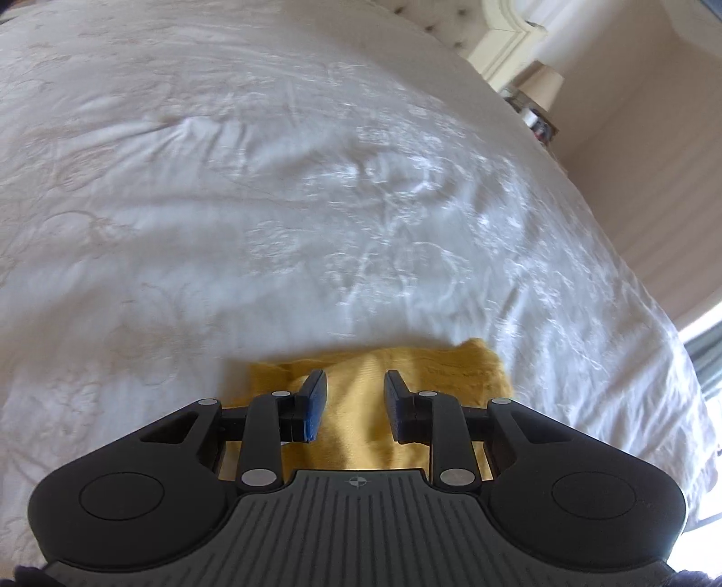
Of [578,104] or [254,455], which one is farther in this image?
[578,104]

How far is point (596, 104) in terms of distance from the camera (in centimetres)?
135.6

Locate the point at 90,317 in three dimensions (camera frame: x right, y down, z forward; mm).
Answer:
(-158, 9, 151)

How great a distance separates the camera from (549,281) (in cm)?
47.8

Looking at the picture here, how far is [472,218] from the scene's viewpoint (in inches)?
17.32

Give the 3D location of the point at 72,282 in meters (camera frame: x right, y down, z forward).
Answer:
(-0.179, -0.012, 0.152)

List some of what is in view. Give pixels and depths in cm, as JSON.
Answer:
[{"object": "bedside lamp", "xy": [541, 86], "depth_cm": 125.2}, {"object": "tufted headboard", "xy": [456, 22], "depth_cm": 101.0}, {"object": "embroidered white bedspread", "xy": [270, 203], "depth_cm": 26.8}]

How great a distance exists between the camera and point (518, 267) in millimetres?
439

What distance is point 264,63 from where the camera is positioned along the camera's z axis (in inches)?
16.34

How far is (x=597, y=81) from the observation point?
123.3 cm

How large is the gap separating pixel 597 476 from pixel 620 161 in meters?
2.188

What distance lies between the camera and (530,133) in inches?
40.38

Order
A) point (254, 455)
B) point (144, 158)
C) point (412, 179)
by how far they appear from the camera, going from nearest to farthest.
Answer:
point (254, 455)
point (144, 158)
point (412, 179)

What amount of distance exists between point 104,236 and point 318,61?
55.7cm

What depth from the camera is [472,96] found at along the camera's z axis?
88.5 cm

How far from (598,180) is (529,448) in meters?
2.192

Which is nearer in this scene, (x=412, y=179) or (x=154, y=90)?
(x=154, y=90)

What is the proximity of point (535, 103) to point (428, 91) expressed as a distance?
1.101 m
